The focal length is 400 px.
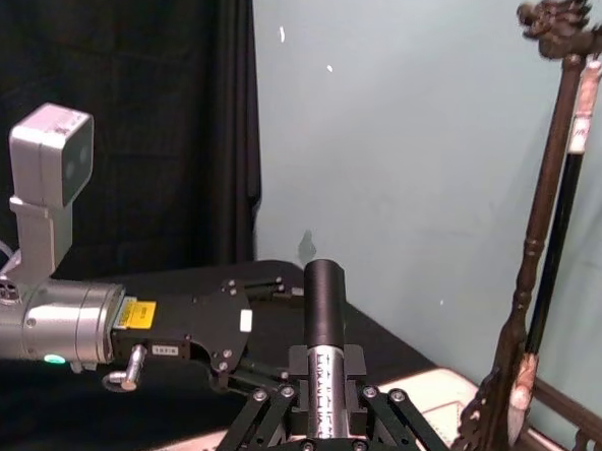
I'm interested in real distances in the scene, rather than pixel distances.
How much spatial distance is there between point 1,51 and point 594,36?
845 mm

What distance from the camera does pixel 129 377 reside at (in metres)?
0.259

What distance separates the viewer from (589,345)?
13.58 inches

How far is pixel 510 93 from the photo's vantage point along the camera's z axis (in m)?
0.399

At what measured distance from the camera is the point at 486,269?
0.432 m

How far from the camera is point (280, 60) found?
81.9cm

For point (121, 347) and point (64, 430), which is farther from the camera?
point (64, 430)

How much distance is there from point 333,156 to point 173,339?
0.470m

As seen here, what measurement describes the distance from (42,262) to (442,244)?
1.346ft

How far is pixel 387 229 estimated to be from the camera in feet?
1.882

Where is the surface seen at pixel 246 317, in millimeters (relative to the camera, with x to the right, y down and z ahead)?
(-41, 69, 300)

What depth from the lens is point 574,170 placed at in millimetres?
234

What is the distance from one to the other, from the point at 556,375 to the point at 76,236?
2.780ft

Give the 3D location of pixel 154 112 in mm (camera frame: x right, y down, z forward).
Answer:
(-310, -240, 851)

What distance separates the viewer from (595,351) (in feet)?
1.119

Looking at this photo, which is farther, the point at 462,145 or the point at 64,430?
the point at 462,145

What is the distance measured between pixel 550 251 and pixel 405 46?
0.364 metres

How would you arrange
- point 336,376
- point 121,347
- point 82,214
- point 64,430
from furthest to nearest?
point 82,214, point 64,430, point 121,347, point 336,376

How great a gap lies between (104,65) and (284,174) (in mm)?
406

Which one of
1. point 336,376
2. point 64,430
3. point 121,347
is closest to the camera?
point 336,376

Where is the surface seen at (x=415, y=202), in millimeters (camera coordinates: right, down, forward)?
(150, -30, 522)

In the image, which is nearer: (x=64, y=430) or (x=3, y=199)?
(x=64, y=430)

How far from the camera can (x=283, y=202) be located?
2.818 feet
